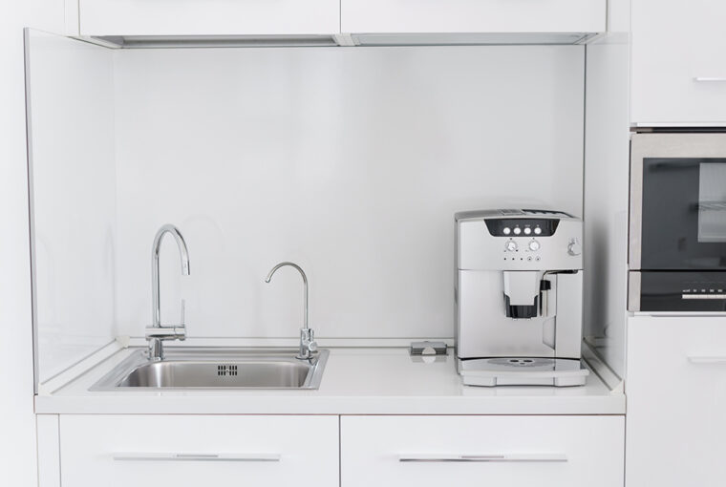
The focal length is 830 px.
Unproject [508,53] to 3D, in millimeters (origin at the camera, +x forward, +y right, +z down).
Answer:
(2398, 419, -546)

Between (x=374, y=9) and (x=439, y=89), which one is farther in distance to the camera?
(x=439, y=89)

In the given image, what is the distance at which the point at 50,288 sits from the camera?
198 centimetres

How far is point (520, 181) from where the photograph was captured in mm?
2434

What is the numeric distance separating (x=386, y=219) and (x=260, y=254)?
389mm

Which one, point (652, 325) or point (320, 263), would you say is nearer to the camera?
point (652, 325)

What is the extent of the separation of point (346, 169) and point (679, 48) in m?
0.98

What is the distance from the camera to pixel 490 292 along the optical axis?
2117 millimetres

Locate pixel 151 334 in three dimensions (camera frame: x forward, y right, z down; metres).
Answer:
(2.35, -0.60, 0.26)

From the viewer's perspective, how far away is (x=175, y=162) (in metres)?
2.46

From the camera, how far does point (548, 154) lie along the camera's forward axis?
2.42 meters

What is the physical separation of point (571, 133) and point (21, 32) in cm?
148

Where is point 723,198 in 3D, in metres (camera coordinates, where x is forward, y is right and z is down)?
(1.92, 0.83, -0.10)

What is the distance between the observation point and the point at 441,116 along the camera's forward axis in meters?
2.42

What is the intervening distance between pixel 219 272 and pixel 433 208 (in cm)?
66

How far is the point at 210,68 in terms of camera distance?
7.98 ft

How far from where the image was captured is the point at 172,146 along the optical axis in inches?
96.7

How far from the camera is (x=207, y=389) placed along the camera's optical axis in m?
2.04

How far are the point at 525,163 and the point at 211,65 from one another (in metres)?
0.96

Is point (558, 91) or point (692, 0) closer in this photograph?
point (692, 0)

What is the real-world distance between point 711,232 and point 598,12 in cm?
59
